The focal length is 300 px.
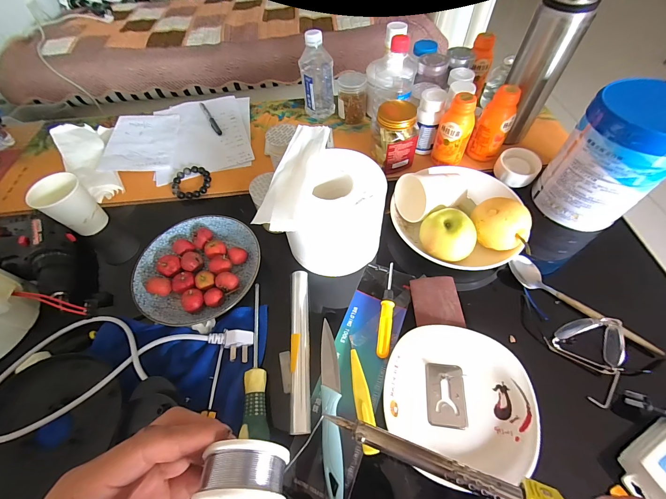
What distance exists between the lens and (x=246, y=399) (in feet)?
1.109

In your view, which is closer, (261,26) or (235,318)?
(235,318)

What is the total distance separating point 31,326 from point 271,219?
0.383 m

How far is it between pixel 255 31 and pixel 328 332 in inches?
44.06

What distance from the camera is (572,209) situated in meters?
0.443

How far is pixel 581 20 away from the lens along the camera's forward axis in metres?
0.403

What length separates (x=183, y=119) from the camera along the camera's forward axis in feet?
2.141

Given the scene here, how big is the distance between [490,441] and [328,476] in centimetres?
17.9

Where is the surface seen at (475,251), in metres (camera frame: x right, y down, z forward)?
(0.207, 0.003, 0.429)

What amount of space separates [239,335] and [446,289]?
0.282 m

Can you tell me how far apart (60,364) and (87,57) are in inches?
45.90

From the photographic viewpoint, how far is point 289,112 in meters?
0.659

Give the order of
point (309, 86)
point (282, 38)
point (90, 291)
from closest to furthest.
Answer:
point (90, 291) < point (309, 86) < point (282, 38)

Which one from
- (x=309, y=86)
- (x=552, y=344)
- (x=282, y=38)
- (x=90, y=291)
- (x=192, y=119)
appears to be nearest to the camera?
(x=552, y=344)

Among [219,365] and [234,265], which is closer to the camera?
[219,365]

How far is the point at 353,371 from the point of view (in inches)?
14.24

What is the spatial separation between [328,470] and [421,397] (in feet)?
0.421

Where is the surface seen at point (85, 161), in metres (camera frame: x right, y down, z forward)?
(-0.481, -0.171, 0.575)

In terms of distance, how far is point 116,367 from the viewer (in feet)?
1.170

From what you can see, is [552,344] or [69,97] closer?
[552,344]

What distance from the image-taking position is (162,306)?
16.13 inches

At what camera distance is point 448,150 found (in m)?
0.508

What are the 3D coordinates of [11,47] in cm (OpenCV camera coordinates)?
(-110.1, -69.3, 101.2)
